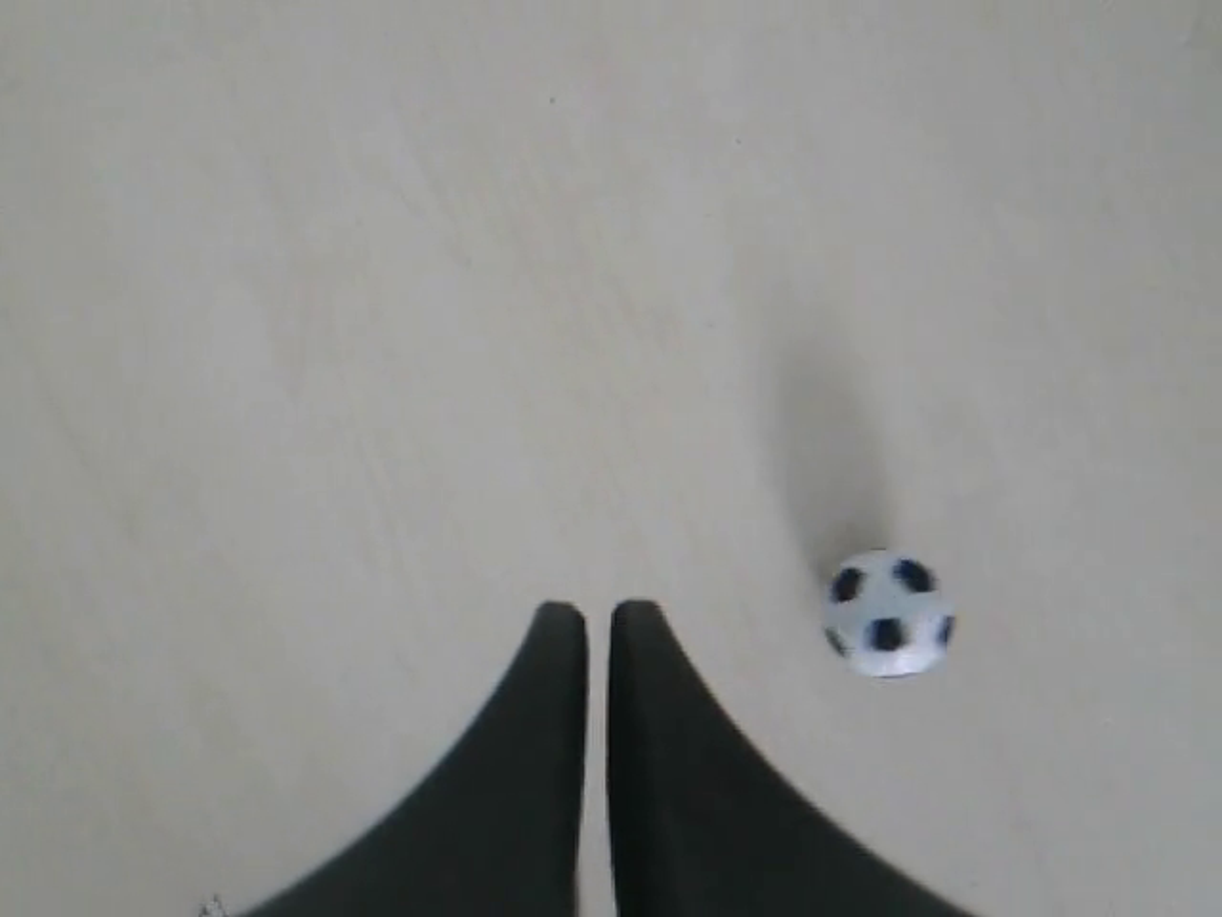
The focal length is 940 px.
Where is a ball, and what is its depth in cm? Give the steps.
Pixel: (890, 614)
Opposite edges: (823, 607), (954, 621)
Span in the image = √((954 - 823)² + (621 - 607)²) = 132 px
Actual span ≈ 3.7 cm
Distance = focal length × actual span / span in the image = 940 × 3.7 / 132 = 26.3 cm
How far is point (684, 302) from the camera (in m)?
0.278
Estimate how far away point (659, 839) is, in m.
0.068
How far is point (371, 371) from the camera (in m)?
0.272
